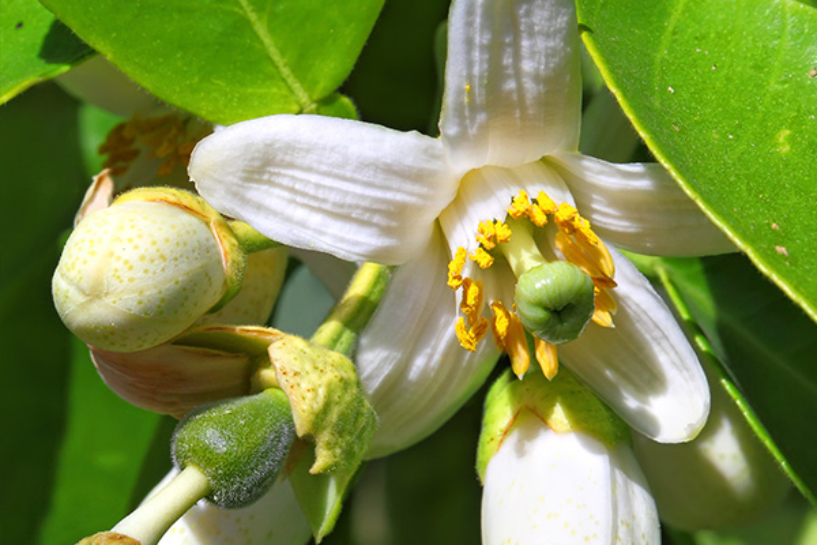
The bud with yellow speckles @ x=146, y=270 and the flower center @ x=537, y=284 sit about 1.3 inches from each other.
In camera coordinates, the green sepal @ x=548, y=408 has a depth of 6.0 inches.
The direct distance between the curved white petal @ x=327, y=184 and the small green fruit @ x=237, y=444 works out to 0.9 inches.
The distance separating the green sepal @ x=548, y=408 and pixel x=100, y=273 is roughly 1.7 inches.
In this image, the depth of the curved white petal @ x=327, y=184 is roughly 5.5 inches.
